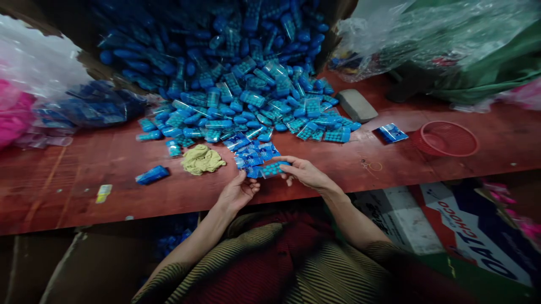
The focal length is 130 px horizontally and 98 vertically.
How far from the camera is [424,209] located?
2.285 ft

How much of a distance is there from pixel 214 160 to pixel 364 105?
1.631 feet

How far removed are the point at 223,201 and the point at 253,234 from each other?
108 millimetres

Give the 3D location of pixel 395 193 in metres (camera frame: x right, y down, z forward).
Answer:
(0.715, 0.303, 0.737)

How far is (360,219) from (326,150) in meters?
0.23

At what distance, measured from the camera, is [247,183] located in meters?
0.33

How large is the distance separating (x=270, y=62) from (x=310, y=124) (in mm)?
256

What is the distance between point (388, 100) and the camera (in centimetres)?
45.9

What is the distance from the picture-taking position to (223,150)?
0.40 metres

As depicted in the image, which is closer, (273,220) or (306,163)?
(306,163)

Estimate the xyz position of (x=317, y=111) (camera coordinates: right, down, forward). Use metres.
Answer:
(0.149, -0.157, 0.387)

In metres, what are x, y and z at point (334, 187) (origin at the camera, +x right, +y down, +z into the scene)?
(0.129, 0.089, 0.253)

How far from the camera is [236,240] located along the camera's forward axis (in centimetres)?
25.2

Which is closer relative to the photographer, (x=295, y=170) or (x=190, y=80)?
(x=295, y=170)

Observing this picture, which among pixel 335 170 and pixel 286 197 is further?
pixel 335 170

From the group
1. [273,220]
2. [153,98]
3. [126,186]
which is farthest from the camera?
[153,98]

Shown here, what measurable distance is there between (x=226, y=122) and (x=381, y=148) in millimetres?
466

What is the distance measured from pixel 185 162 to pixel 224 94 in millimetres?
275

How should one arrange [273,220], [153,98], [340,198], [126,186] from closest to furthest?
[340,198], [273,220], [126,186], [153,98]

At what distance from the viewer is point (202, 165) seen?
1.173 ft

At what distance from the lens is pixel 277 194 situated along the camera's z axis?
0.34m

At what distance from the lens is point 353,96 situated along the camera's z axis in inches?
16.46

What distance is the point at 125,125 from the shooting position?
17.60 inches
